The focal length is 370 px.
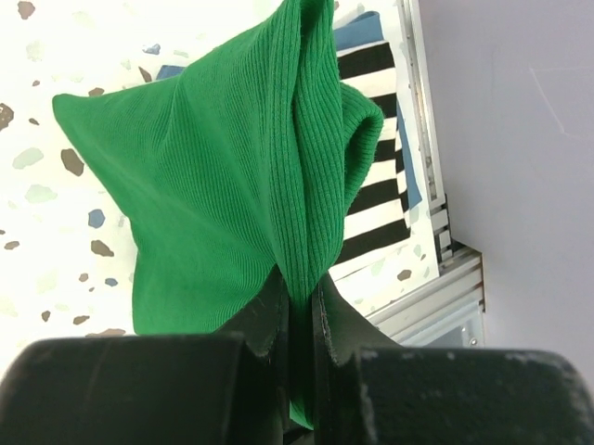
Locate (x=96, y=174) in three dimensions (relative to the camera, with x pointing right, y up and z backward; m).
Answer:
(-0.147, 0.038, -0.256)

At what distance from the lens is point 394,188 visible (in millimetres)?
334

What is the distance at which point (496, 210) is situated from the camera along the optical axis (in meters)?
0.39

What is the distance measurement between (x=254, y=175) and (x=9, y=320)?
0.28 meters

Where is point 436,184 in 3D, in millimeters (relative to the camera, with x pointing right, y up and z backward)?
(153, 51, -421)

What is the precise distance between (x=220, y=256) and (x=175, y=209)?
3.1 centimetres

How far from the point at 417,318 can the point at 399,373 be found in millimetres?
456

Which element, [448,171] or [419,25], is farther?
[448,171]

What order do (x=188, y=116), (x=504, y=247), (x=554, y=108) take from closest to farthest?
1. (x=188, y=116)
2. (x=554, y=108)
3. (x=504, y=247)

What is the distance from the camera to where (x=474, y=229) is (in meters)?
0.43

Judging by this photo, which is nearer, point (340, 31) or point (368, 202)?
point (340, 31)

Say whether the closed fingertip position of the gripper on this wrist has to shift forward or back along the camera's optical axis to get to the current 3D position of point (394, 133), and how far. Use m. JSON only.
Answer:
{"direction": "forward", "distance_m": 0.162}

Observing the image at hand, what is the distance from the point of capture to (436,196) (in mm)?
427

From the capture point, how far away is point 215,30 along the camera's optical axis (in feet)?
0.88

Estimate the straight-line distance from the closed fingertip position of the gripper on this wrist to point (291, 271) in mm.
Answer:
39

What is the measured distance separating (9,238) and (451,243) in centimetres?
45.2

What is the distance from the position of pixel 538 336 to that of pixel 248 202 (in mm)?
417

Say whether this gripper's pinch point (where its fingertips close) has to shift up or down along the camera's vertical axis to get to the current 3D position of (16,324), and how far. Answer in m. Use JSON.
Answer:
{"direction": "down", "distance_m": 0.059}

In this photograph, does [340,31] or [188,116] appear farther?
[340,31]

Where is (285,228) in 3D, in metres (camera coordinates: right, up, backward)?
(-0.006, 0.000, -0.110)

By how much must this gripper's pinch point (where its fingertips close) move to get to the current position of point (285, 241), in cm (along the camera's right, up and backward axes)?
(-0.4, 1.4, 3.9)

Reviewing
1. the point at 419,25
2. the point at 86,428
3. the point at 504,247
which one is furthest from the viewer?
the point at 504,247

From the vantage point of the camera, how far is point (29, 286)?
0.28 metres

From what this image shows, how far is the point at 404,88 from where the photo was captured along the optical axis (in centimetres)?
35.3

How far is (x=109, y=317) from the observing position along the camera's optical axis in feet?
1.03

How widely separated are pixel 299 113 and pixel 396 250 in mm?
322

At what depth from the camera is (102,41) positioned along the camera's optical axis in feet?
0.81
